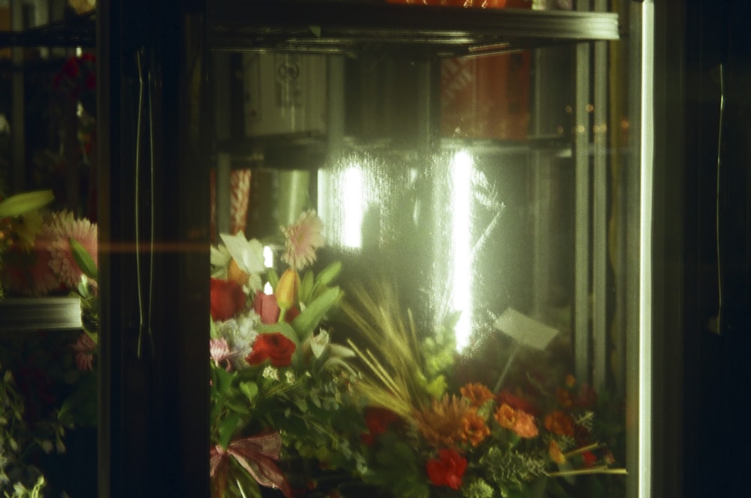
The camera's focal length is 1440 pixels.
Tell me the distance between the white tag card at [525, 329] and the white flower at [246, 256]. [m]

approximately 0.446 m

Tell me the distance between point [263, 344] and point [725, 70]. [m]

approximately 0.811 m

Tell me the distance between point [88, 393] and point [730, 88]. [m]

approximately 1.052 m

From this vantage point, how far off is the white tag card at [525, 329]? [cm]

approximately 216.9 cm

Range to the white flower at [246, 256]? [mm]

approximately 2028 mm

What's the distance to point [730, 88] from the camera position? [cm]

approximately 217.9 cm

